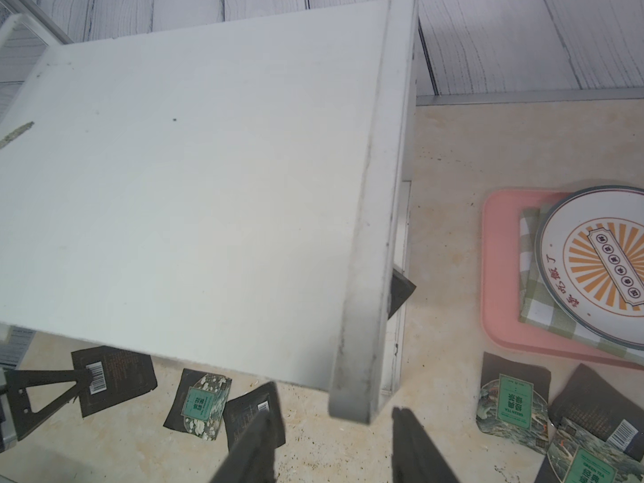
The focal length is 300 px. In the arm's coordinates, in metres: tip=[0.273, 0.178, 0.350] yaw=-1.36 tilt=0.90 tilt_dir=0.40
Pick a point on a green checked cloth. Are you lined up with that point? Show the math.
Green checked cloth: pixel (542, 311)
Going straight down, the gripper lands at: (337, 416)
Error right in the image ≈ 0.188 m
Error up in the image ≈ 0.090 m
Image right, in the arm's axes = (cos(yaw), sin(yaw)) = (cos(-1.36), sin(-1.36)) = (0.209, -0.978)
Image up, in the arm's axes = (-sin(yaw), cos(yaw)) = (0.978, 0.209)
Move = error right × image right + error up × image up = 0.188 × (0.209, -0.978) + 0.090 × (0.978, 0.209) = (0.127, -0.165) m
New position = tip + move = (0.273, 0.178) + (0.127, -0.165) = (0.400, 0.013) m
Distance to move = √(0.127² + (-0.165)²) = 0.208 m
Lined up (within 0.02 m)? 0.208 ≥ 0.02, so no
